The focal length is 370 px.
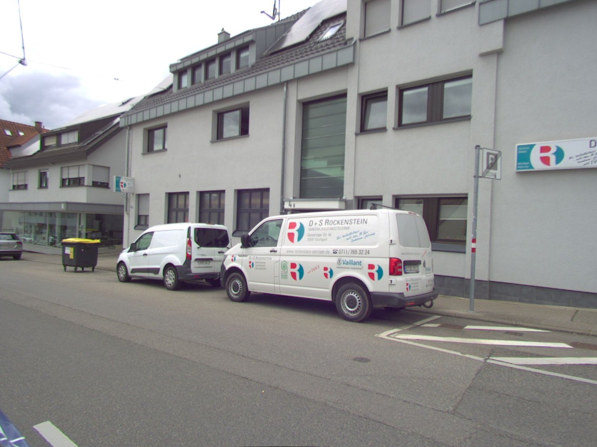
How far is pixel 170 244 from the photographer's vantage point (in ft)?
33.0

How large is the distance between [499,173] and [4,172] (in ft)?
143

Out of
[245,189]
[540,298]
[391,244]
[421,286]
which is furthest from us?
[245,189]

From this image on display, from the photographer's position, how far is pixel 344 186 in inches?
447

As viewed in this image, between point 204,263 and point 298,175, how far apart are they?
463cm

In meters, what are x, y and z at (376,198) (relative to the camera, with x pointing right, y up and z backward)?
(2.29, 0.71, -11.02)

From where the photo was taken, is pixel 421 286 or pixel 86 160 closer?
pixel 421 286

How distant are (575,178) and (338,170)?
605cm

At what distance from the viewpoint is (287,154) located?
12.7m

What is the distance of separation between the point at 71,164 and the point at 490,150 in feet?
83.5

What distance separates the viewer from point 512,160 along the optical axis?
875 cm

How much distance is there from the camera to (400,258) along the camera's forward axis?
6073mm

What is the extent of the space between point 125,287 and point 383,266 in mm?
8025

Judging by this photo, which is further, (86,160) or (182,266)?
(86,160)

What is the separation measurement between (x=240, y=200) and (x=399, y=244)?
9.35 meters

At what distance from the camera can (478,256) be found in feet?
29.8

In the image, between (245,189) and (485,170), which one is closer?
(485,170)

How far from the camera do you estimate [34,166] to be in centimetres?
2682

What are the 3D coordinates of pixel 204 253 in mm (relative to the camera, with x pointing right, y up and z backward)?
(-2527, -798, -9919)

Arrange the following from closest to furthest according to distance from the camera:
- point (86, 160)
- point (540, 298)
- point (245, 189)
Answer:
point (540, 298) < point (245, 189) < point (86, 160)

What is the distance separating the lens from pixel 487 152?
900 centimetres

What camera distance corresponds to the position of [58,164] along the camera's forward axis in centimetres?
2572

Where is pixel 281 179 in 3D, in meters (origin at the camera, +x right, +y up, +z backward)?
(-0.61, 1.50, -12.96)
